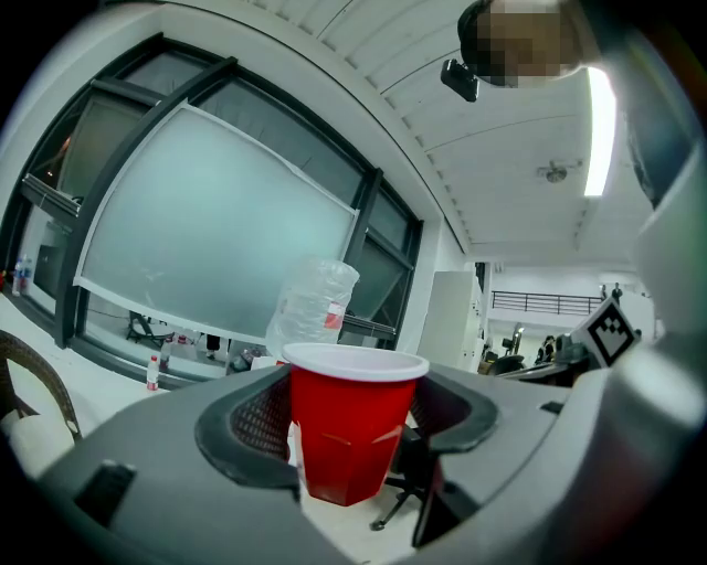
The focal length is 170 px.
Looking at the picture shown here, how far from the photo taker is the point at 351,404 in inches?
2.71

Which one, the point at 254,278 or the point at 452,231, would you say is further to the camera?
the point at 452,231

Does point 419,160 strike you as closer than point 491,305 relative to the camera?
Yes

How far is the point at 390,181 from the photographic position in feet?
5.419

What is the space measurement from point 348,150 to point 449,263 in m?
1.838

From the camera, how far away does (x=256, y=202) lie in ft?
3.017

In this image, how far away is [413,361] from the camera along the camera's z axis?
104 millimetres

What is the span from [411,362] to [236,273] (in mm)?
1075

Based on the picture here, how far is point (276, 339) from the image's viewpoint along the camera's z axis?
0.560 metres

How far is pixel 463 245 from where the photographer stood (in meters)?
2.491

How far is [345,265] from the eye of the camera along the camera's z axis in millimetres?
623

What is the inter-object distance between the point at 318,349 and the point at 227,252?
1.042 m

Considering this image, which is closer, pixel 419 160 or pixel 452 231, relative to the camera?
pixel 419 160

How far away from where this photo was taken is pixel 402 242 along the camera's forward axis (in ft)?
6.849

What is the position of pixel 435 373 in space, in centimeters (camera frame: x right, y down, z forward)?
(4.8, 5.4, 8.5)

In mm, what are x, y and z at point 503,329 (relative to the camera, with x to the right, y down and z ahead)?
(5992, 1913, 5255)

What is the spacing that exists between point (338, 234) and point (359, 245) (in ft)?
0.647

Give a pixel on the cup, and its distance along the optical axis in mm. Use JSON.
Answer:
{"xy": [351, 425], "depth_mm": 68}
